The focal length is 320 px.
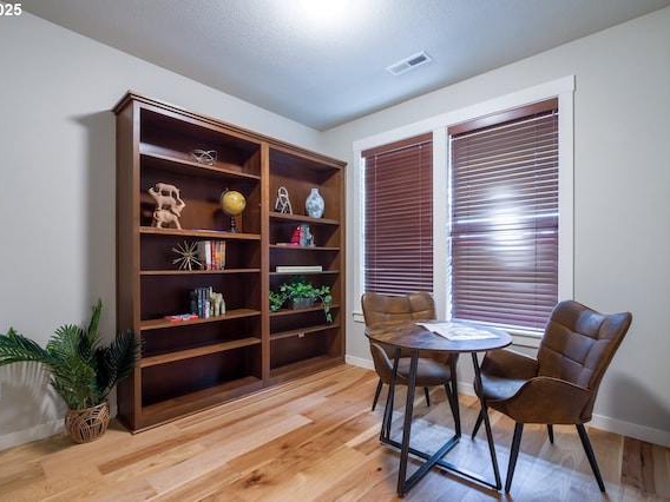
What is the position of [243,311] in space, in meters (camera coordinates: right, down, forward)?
(-0.81, 0.54, 2.91)

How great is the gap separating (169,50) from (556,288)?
11.0 feet

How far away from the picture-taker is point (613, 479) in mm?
1637

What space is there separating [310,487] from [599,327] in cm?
168

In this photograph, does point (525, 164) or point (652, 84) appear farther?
point (525, 164)

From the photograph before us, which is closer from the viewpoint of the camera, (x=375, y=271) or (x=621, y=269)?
(x=621, y=269)

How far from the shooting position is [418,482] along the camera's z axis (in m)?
1.65

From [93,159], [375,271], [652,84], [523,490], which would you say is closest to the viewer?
[523,490]

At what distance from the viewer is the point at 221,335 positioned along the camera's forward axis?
296 centimetres

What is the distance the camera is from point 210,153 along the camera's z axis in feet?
9.49

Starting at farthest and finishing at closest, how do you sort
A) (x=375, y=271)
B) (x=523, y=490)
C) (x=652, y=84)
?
(x=375, y=271), (x=652, y=84), (x=523, y=490)

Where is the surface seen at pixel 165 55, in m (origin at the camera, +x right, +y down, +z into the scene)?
(-1.30, -1.50, 2.54)

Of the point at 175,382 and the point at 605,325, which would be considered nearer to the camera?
the point at 605,325

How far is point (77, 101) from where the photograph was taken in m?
2.31

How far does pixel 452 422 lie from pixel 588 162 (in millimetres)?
2039

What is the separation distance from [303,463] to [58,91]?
2.86 meters

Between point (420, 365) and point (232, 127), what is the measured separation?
2.33m

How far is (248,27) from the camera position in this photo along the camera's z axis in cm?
218

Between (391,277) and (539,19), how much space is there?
231 centimetres

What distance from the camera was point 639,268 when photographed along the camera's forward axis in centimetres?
200

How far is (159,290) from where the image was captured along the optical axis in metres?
2.61

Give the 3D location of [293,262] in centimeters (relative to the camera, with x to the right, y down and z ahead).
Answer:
(-46, 12, 360)

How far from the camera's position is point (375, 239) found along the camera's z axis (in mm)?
3465
